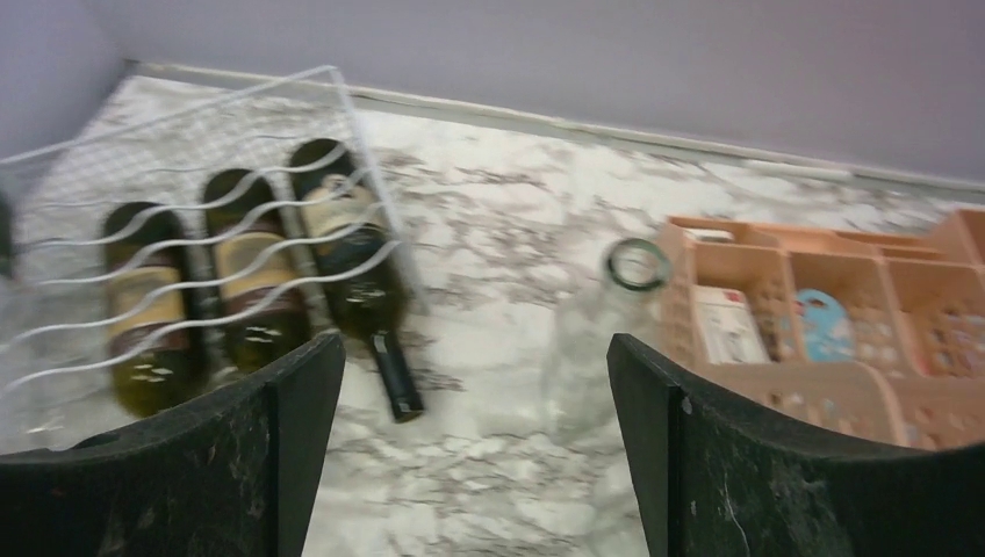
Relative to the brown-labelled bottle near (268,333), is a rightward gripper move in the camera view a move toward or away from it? away from
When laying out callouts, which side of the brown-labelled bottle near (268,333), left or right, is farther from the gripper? left
